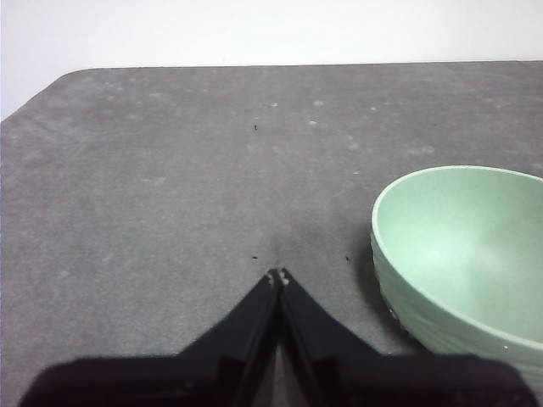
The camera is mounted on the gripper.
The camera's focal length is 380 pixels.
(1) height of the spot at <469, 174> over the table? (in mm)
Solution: Around 71 mm.
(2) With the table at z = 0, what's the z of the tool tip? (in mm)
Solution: Around 118 mm.
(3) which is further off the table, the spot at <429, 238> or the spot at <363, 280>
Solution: The spot at <429, 238>.
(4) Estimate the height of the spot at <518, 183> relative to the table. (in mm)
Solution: Around 69 mm.
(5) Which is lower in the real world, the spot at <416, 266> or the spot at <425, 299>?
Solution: The spot at <416, 266>.
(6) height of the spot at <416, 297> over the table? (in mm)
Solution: Around 66 mm.
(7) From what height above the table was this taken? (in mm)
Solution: Around 213 mm.
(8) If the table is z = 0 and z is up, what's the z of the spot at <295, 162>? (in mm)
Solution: Around 0 mm.
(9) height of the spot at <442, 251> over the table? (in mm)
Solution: Around 18 mm.
